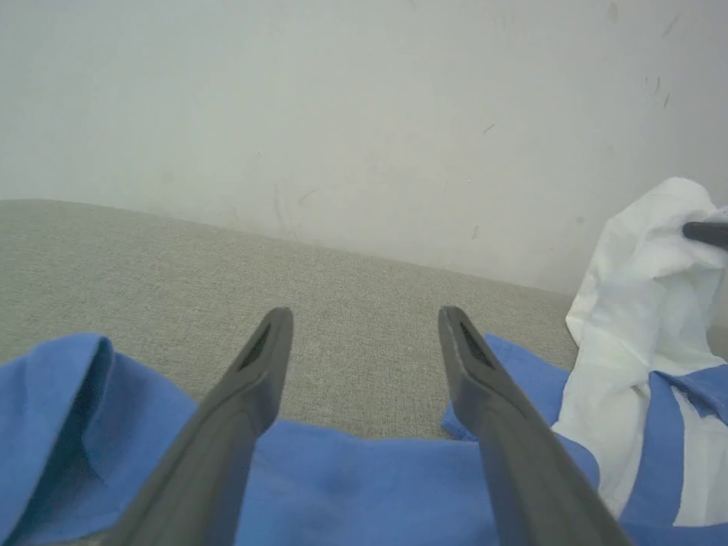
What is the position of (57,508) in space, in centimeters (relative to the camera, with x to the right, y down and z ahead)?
(-11.1, 8.5, 13.6)

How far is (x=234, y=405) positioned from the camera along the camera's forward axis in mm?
75

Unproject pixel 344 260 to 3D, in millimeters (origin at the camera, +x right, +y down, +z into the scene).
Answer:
(-19, -11, 354)

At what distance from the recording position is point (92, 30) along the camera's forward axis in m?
0.407

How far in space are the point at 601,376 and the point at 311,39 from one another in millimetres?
409

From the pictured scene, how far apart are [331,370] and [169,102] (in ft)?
1.313

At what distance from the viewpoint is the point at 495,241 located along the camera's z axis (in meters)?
0.508

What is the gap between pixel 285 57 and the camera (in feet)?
1.333

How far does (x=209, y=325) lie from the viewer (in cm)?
24.1

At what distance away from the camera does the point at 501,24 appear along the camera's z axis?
369 millimetres

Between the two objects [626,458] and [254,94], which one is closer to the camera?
[626,458]

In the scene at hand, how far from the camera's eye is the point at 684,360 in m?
0.271

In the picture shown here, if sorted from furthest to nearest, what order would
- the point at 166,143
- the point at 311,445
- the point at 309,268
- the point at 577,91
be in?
the point at 166,143
the point at 577,91
the point at 309,268
the point at 311,445

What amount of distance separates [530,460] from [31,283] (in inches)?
12.40

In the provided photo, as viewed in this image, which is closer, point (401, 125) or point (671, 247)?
point (671, 247)

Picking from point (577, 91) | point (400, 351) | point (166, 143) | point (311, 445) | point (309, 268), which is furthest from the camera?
point (166, 143)

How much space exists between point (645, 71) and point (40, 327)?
1.869ft

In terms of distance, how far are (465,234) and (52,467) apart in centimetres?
46.0

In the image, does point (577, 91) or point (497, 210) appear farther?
point (497, 210)

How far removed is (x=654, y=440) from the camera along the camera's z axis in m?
0.206

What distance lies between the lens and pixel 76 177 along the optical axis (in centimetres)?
50.7

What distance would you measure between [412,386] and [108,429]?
147 mm

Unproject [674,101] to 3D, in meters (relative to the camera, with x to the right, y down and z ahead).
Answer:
(0.344, -0.191, 0.390)
